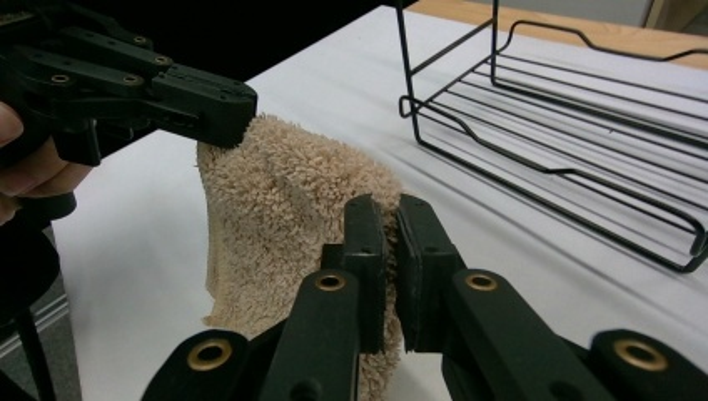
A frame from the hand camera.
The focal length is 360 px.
<question>So how far is the towel near [288, 196] from the point at [254, 288], in centimetres? Just the number.</question>
<answer>6</answer>
<question>Please tell me the depth of the towel near [288, 196] as seen from the camera. [centimetres] Just the number.</question>
<answer>14</answer>
<question>From where this photo was taken, how far away is the point at [628, 109], in centimetres? Just the number.</question>
<answer>29</answer>
<question>Along the viewing direction, how far away is the point at [455, 331], in centimetres? Just the number.</question>
<answer>7</answer>
<question>Estimate the true distance between the point at [505, 156] and the point at [628, 109]. [centimetres] Just the number.</question>
<answer>11</answer>
